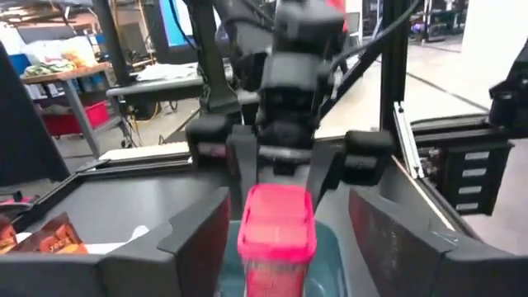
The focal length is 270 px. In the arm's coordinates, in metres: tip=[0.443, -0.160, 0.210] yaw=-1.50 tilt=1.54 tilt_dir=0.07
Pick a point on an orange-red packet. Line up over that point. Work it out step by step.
Orange-red packet: at (55, 239)
Going straight down, the gripper lands: below the image
Offset right in the image: about -0.238 m
Offset up in the image: about 0.122 m
Image right, in the arm's axes = (cos(yaw), sin(yaw)) = (cos(-1.50), sin(-1.50)) = (0.071, -0.997)
Image up, in the arm's axes = (-sin(yaw), cos(yaw)) = (0.997, 0.071)
Move = offset right * image right + offset up * image up = -0.238 * (0.071, -0.997) + 0.122 * (0.997, 0.071) = (0.105, 0.246) m
Goal = tip + move = (0.443, -0.160) + (0.105, 0.246) = (0.548, 0.086) m
Distance to move = sqrt(0.105^2 + 0.246^2) = 0.267 m
Already lined up (within 0.02 m)? 0.267 >= 0.02, so no
